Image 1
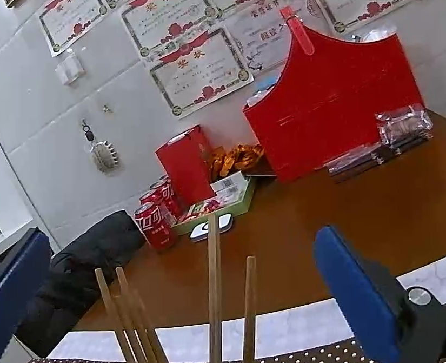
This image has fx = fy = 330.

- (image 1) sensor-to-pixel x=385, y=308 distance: 7 centimeters
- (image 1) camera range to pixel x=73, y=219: 129 centimeters
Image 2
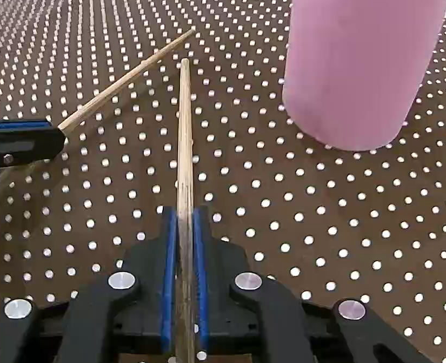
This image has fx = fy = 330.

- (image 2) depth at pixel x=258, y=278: 9 centimeters
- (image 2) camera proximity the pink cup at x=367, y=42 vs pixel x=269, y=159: the pink cup at x=367, y=42
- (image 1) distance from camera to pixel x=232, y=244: 66 centimeters
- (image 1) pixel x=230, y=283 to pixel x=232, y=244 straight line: 13 centimeters
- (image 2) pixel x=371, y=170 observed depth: 17 centimeters
